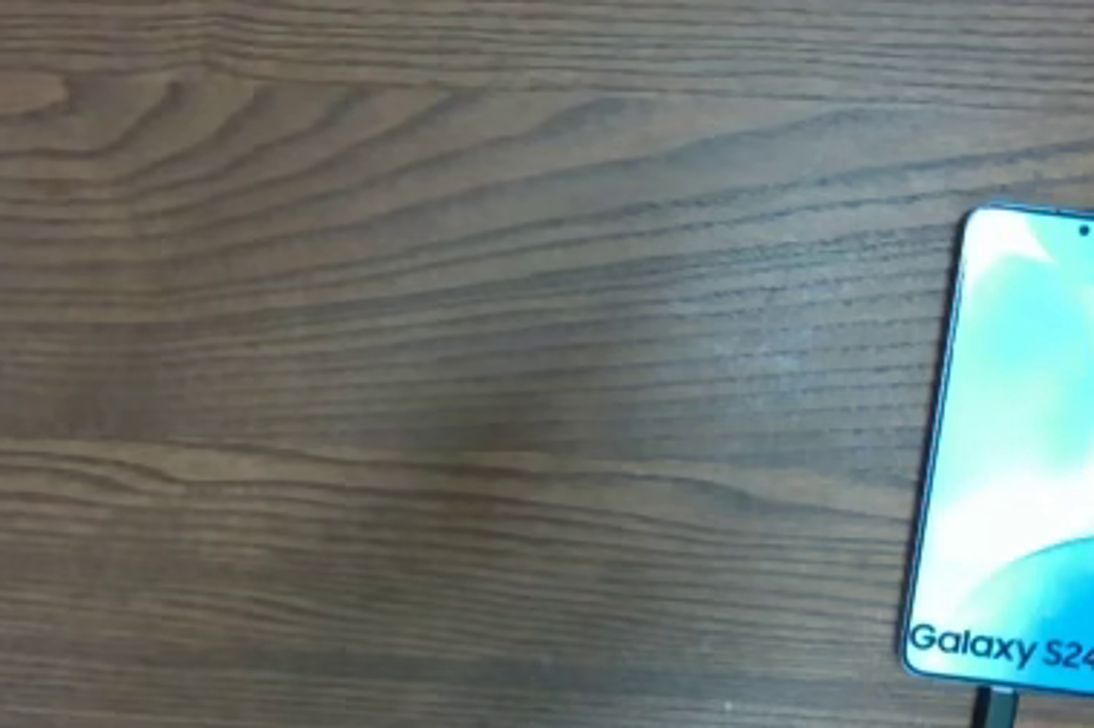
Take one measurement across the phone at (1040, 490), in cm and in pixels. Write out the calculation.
Physical size ~ 15.6 cm
Edge pixels: (1010, 685), (1083, 216)
Size in pixels = sqrt((1083 - 1010)**2 + (685 - 216)**2) = 475 px
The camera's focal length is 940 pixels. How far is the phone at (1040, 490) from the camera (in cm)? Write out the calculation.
Depth = focal length * physical size / size in pixels = 940 * 15.6 / 475 = 30.9 cm
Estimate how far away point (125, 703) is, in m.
0.335
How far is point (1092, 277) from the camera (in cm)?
30.1
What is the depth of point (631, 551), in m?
0.323
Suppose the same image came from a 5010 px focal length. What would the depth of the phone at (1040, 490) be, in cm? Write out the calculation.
Depth = focal length * physical size / size in pixels = 5010 * 15.6 / 475 = 164.5 cm
